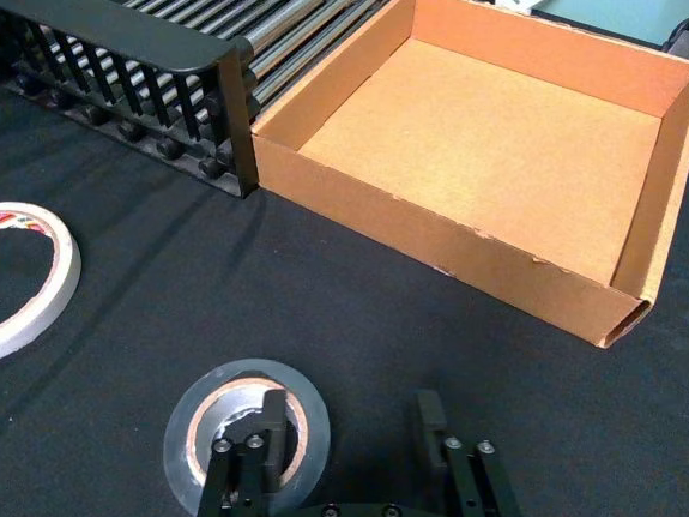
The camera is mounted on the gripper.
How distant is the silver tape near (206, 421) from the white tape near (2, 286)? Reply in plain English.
My estimate is 132mm.

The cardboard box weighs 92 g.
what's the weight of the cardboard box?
92 g

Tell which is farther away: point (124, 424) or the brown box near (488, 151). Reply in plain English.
The farther one is the brown box near (488, 151).

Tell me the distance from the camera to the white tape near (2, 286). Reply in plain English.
226mm.

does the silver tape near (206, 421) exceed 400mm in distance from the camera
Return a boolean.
False

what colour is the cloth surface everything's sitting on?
Black

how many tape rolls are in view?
There are two tape rolls in view.

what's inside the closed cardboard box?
The cardboard box isn't closed; it's open at the top and looks empty.

